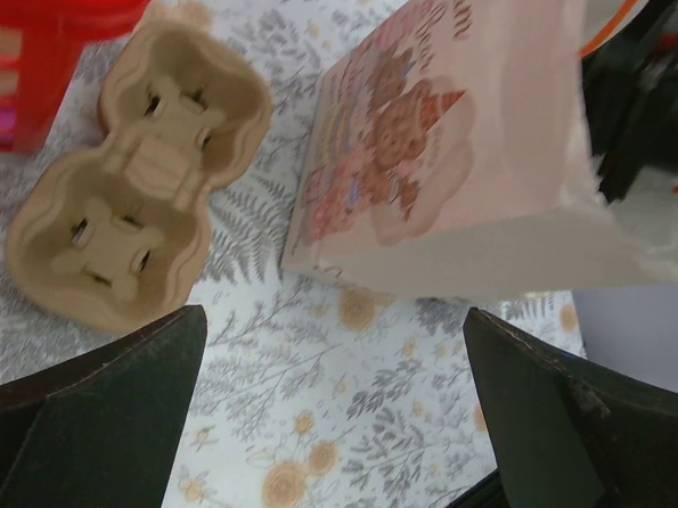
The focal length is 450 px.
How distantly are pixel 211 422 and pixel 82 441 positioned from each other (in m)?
0.297

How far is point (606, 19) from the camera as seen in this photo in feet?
0.981

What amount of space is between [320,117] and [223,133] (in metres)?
0.120

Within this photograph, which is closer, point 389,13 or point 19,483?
point 19,483

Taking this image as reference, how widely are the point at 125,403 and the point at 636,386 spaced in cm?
10.3

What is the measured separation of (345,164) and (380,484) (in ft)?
1.008

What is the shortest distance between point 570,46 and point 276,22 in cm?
31.0

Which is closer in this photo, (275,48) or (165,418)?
(165,418)

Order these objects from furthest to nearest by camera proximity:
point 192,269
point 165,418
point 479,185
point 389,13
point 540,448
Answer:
point 389,13 > point 192,269 > point 479,185 > point 165,418 > point 540,448

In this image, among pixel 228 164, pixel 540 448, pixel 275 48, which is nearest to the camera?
pixel 540 448

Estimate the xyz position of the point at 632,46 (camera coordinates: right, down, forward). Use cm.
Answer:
(12.7, -9.0, 19.3)

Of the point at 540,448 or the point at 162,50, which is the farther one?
the point at 162,50

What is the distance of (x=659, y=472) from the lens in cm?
5.9

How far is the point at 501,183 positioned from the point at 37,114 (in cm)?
24.3

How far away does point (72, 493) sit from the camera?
0.249 feet

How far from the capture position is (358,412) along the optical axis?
42.6 cm

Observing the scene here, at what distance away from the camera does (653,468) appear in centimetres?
6.0

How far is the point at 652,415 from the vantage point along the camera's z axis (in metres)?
0.062

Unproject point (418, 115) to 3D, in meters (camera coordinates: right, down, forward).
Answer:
(0.051, -0.089, 0.288)

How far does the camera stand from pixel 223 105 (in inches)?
14.01

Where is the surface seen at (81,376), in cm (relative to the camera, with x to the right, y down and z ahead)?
(-5.0, 2.4, 8.5)

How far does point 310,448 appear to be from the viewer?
1.296 ft

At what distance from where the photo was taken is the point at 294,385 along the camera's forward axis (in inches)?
15.54
